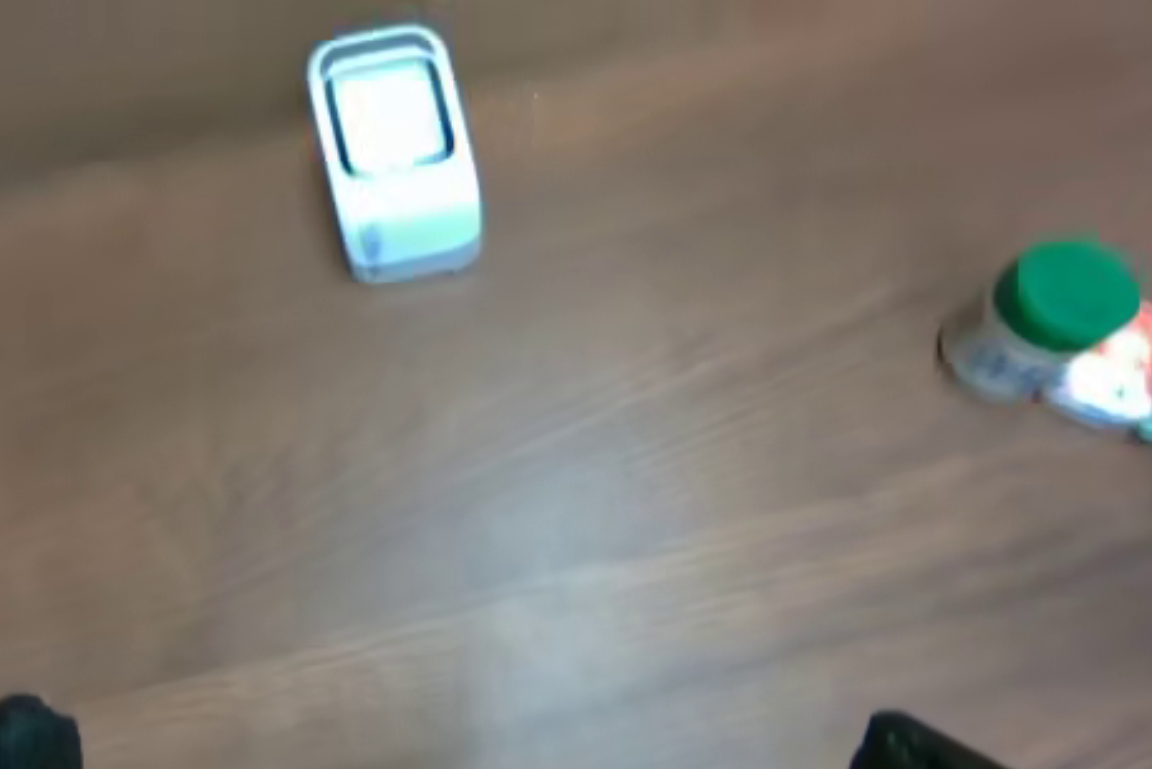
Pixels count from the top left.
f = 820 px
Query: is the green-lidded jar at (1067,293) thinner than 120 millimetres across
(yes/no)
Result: yes
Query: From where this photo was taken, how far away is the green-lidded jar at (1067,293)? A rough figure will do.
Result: 45 centimetres
